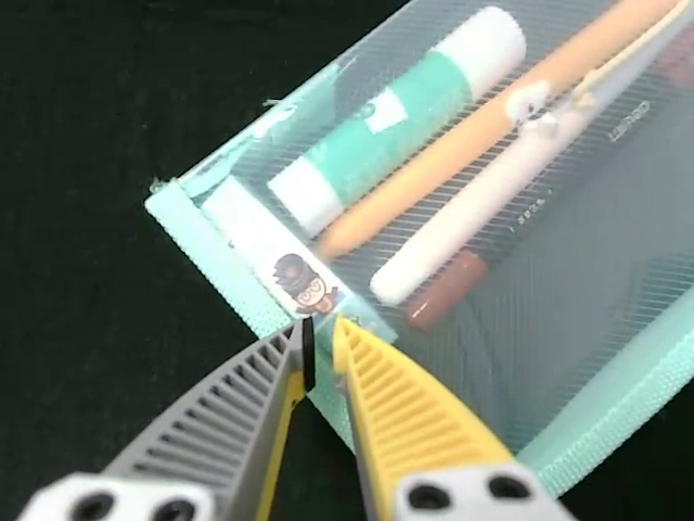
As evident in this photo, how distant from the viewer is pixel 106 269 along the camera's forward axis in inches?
5.74

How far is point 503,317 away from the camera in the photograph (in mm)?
142

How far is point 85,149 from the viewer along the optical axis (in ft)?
0.488

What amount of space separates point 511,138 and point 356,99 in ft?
0.155

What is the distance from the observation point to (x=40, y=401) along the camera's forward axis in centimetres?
14.2

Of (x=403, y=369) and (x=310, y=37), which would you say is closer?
(x=403, y=369)

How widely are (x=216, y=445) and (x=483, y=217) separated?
0.097 metres

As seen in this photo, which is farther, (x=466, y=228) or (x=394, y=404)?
(x=466, y=228)

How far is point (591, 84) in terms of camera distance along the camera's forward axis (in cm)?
14.8

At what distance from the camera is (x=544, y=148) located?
146 mm

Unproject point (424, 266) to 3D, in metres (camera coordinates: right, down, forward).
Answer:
(0.026, 0.004, 0.142)

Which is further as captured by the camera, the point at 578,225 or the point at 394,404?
the point at 578,225

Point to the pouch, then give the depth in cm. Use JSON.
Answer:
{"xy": [607, 326], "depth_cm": 14.2}

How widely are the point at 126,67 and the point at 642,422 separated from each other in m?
0.176

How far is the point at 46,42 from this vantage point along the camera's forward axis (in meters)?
0.151

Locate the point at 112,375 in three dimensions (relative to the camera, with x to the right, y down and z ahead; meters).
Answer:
(-0.064, 0.035, 0.143)

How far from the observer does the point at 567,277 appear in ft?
0.471
